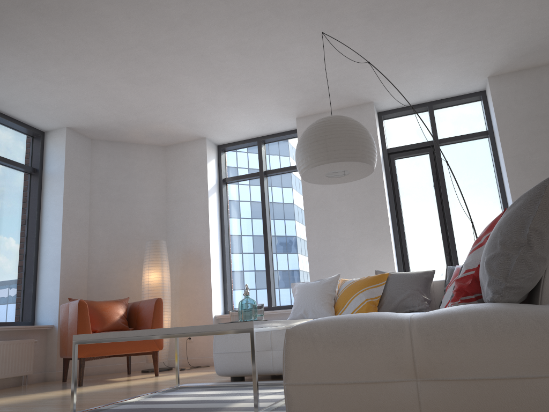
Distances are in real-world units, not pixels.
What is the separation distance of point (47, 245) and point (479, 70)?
5.35 meters

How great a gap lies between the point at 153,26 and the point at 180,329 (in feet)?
9.25

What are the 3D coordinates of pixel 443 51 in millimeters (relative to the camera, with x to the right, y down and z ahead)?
(1717, -1569, 4841)

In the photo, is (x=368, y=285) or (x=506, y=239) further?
(x=368, y=285)

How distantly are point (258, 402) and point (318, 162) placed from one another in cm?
165

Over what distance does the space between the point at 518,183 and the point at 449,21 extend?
1.91 meters

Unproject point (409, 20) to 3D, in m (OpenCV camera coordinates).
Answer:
(1.22, -1.67, 4.29)

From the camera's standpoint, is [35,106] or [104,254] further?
[104,254]

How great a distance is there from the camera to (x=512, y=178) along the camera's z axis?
5.12 meters

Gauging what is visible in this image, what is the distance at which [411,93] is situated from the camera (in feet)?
18.7

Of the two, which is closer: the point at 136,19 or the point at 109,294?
the point at 136,19

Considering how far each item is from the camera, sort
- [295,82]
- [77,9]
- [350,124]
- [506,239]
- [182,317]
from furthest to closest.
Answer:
[182,317] > [295,82] > [77,9] > [350,124] > [506,239]

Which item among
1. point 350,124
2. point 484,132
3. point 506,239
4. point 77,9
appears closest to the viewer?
point 506,239

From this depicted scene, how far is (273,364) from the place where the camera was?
3719mm

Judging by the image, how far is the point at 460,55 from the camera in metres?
4.93

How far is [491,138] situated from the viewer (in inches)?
221

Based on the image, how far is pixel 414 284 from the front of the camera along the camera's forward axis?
13.7 ft

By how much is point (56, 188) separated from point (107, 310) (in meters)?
1.76

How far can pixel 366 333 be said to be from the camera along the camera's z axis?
57.6 inches

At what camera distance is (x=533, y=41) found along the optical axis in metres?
4.76

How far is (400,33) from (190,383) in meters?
3.68

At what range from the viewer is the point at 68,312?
15.8 feet

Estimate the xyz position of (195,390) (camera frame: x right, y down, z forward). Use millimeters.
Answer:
(-559, 1305, 3360)
